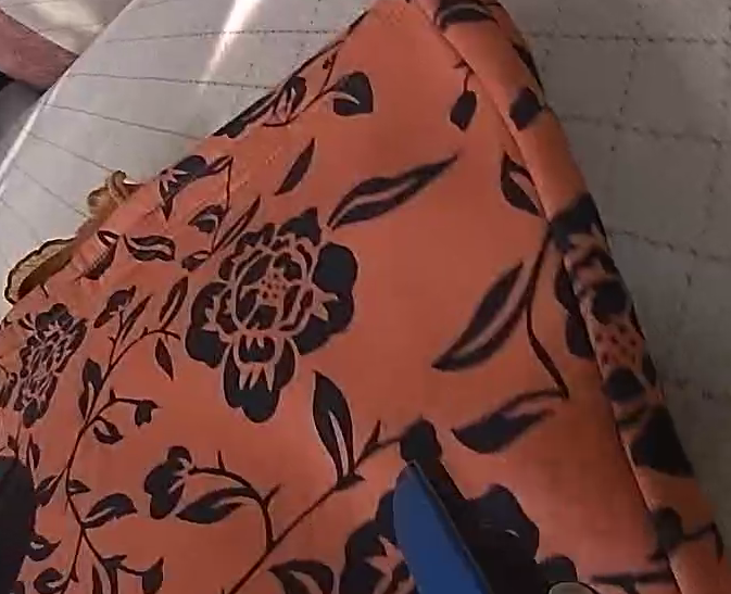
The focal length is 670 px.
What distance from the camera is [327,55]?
0.256 m

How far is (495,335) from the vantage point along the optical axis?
15.9cm

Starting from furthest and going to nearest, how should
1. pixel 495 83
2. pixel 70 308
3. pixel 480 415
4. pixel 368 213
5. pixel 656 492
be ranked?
pixel 70 308 → pixel 368 213 → pixel 495 83 → pixel 480 415 → pixel 656 492

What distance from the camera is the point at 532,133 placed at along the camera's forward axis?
169 millimetres

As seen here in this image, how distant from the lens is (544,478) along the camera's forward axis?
0.444 feet

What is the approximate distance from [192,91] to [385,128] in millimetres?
191

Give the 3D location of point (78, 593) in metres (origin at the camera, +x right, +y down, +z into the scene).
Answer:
(-0.105, 0.116, 0.222)

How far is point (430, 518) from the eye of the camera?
10.1 cm

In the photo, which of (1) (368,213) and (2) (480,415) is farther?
(1) (368,213)

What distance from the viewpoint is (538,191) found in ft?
0.535

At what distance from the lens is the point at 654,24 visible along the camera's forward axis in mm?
189

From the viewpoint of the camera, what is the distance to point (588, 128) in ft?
0.643

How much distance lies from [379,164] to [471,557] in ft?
0.481

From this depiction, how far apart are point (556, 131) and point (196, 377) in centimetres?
15.0

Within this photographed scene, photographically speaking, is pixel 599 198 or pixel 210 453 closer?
pixel 599 198

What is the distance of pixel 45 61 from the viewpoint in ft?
1.920

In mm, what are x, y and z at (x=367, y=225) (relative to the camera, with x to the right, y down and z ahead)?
(1, -22, 205)

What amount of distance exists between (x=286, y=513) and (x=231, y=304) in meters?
0.083

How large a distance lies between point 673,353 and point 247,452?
13.2 cm

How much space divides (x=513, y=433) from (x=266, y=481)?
0.086 metres

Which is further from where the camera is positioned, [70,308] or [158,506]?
[70,308]

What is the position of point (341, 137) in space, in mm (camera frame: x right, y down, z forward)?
(-8, -57, 237)

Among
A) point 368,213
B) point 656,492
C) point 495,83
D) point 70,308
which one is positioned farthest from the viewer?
point 70,308
